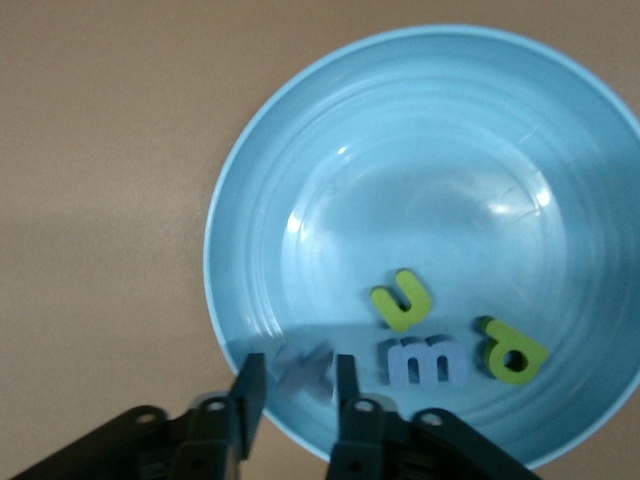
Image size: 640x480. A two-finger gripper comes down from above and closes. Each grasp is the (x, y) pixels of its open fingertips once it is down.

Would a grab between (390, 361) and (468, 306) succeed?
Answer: No

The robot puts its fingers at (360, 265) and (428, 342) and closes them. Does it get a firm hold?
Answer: Yes

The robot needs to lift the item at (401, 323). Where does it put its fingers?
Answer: [[363, 326], [440, 270]]

